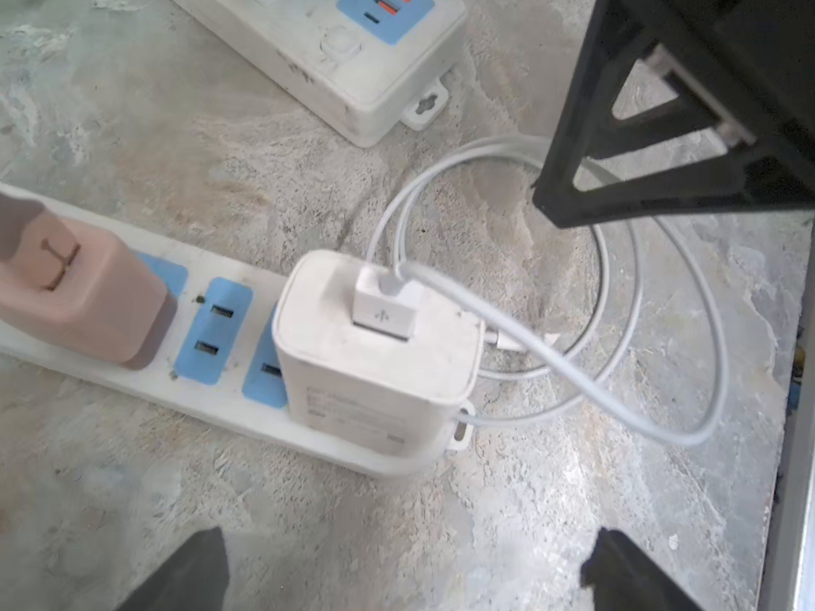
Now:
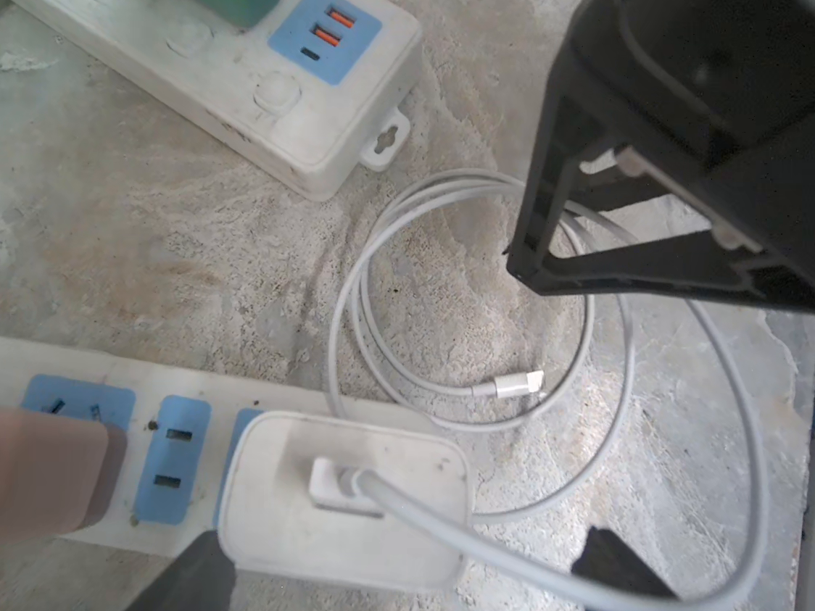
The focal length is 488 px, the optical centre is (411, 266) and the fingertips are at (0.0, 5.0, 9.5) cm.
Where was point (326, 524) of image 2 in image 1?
[360, 338]
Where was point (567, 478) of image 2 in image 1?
[565, 399]
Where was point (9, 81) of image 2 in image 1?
[101, 17]
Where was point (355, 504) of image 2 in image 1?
[386, 326]
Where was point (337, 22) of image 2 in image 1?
out of view
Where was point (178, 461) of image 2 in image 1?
[218, 333]
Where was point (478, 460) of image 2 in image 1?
[485, 387]
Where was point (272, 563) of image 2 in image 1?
[313, 357]
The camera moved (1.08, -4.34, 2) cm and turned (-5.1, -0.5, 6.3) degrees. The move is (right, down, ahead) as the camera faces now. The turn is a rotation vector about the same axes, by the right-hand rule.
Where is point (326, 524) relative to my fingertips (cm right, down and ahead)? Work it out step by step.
Same point in image 1: (360, 338)
Lens distortion: small
Without the rotation = (360, 338) rotated by (5.1, 0.5, -6.3) degrees = (371, 299)
Shift in y = 299 - 524 = -225 px
Pixels from centre = 299 - 266 = 33 px
Depth = (focal length * move down - pixels from centre * move ahead) / shift = (488 * (-4.34) - 33 * 2) / (-225) = (-2117.92 - 66) / (-225) = -2183.92 / (-225) = 9.7 cm
Right of the camera: about -1.7 cm
Down from the camera: about 4.8 cm
From the fingertips = (right, down, depth) - fingertips = (-1.7, 4.8, 9.7) - (0.0, 5.0, 9.5) = (-1.7, -0.2, 0.2) cm
Between the fingers? yes
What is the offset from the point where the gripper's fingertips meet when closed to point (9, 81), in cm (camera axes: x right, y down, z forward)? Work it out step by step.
Same point in image 1: (101, 17)
Lens distortion: small, but non-square pixels can throw off triangulation
Estimated depth: about 20.8 cm
Right of the camera: about -17.1 cm
Down from the camera: about -7.5 cm
From the fingertips = (right, down, depth) - fingertips = (-17.1, -7.5, 20.8) - (0.0, 5.0, 9.5) = (-17.1, -12.5, 11.3) cm
Between the fingers? no
